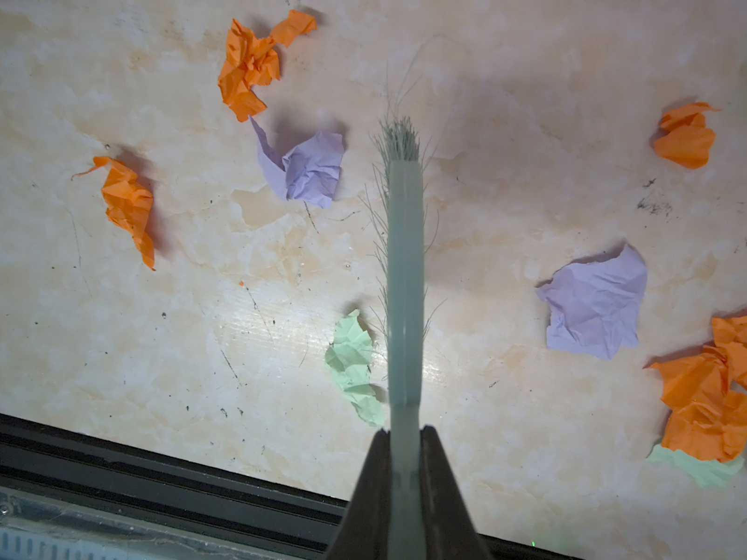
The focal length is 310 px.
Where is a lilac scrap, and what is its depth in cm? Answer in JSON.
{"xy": [301, 176], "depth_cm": 23.1}
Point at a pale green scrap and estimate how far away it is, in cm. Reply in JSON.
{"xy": [348, 356], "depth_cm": 24.9}
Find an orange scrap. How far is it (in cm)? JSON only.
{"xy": [715, 416], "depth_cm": 22.5}
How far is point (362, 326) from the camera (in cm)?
25.4
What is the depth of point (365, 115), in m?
0.230
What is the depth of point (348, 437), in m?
0.269
